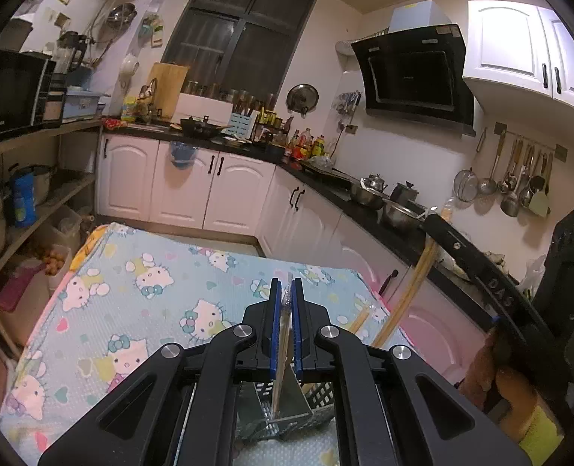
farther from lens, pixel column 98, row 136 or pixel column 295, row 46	pixel column 295, row 46
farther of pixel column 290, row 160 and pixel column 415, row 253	pixel column 290, row 160
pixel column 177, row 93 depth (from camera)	1.49 metres
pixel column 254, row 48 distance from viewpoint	1.62 metres
